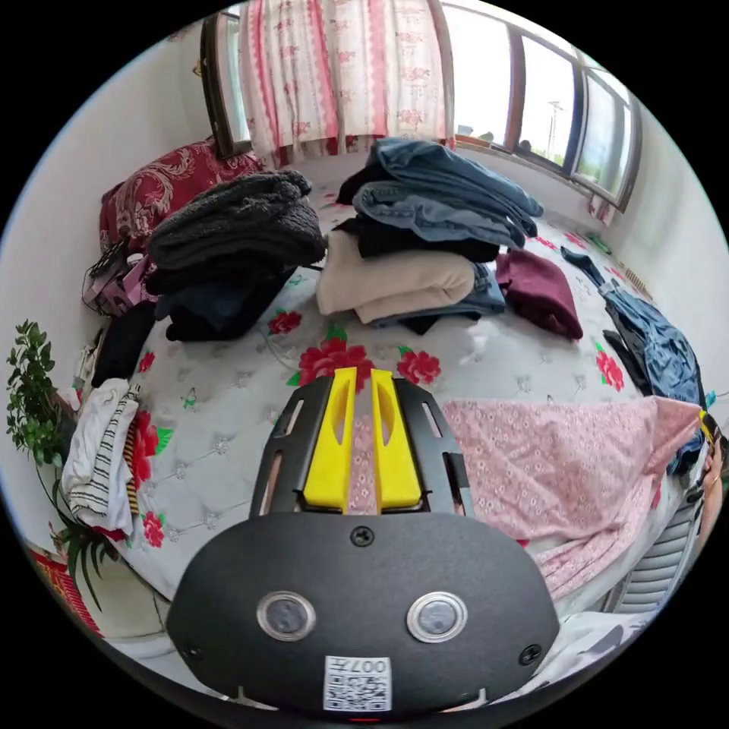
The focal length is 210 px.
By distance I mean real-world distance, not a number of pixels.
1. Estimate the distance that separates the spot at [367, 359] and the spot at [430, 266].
20.6 cm
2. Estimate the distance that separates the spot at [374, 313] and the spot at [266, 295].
28.7 cm
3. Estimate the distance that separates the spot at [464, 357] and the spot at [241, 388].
46.1 cm
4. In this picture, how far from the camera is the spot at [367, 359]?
41.8 cm
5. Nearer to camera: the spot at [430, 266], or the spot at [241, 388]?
the spot at [430, 266]
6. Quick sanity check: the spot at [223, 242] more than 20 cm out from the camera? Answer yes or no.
yes
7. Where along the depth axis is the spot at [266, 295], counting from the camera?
48.5 cm
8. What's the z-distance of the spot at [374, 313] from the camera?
41.2 cm
